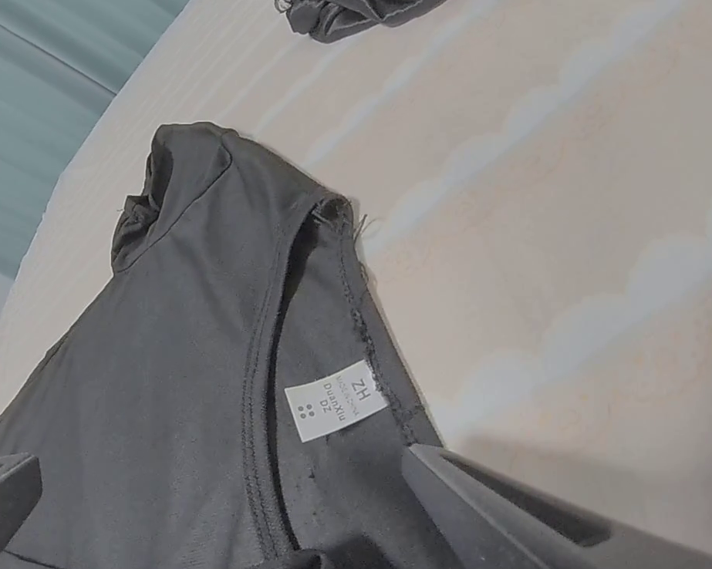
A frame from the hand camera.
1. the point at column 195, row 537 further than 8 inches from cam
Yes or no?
no
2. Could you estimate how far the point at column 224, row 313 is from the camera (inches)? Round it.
approx. 8 inches
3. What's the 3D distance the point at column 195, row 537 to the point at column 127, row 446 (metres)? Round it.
approx. 0.09 metres
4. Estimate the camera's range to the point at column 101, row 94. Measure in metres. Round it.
approx. 1.34 metres
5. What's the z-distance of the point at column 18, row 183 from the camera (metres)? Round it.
approx. 1.50 metres
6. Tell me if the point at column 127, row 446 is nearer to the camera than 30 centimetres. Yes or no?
yes
